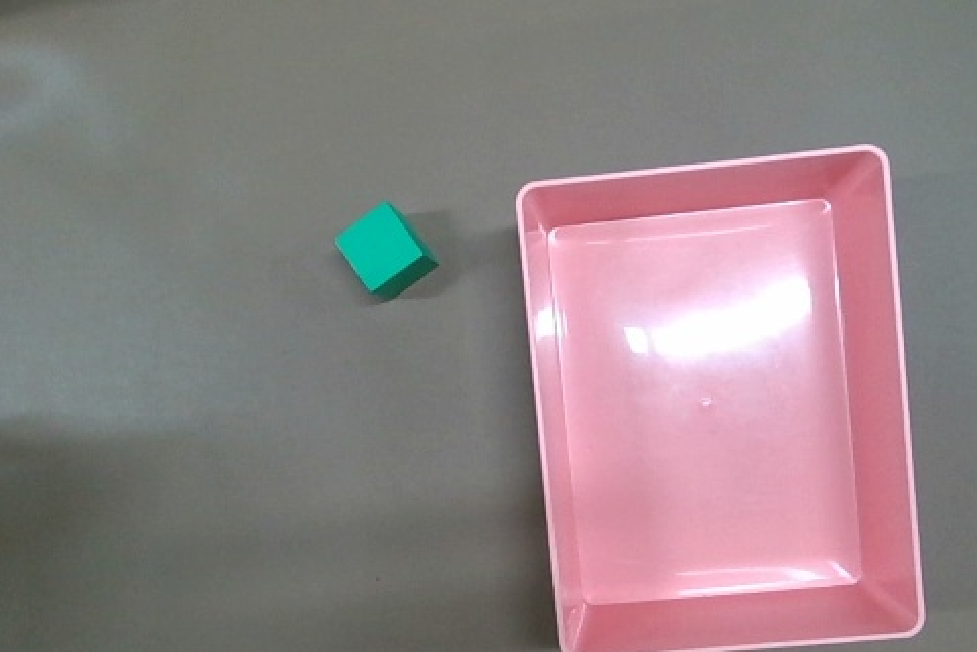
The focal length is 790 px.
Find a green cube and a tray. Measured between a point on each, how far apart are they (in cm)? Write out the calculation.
Green cube: pixel (384, 252), depth ≈ 56.9 cm
Tray: pixel (896, 397), depth ≈ 51.9 cm
Gap across the image ≈ 36.6 cm
Depth gap = 56.9 − 51.9 = 5.0 cm
Distance = √(gap across the image² + depth gap²) = √(36.6² + 5.0²) = 36.9 cm
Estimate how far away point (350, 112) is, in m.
0.616
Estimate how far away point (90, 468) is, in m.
0.646
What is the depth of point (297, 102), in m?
0.618
